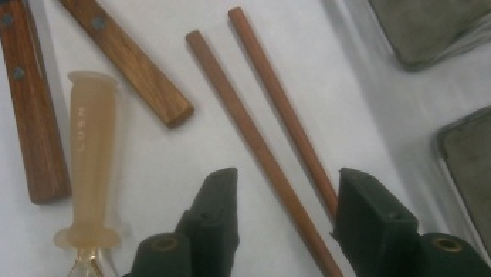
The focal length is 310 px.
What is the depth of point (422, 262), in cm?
6.4
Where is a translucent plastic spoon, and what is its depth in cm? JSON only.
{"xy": [88, 236], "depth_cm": 13.7}
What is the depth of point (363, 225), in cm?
8.0
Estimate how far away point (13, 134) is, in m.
0.150
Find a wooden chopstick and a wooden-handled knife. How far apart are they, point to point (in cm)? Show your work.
Wooden chopstick: pixel (257, 56), depth ≈ 15.6 cm
Wooden-handled knife: pixel (153, 85), depth ≈ 14.5 cm
Offset in the image plane ≈ 5.2 cm
Depth offset = 15.6 − 14.5 = 1.1 cm
Total distance = √(offset in the image plane² + depth offset²) = √(5.2² + 1.1²) = 5.3 cm
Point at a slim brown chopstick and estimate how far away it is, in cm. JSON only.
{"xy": [233, 102], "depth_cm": 15.4}
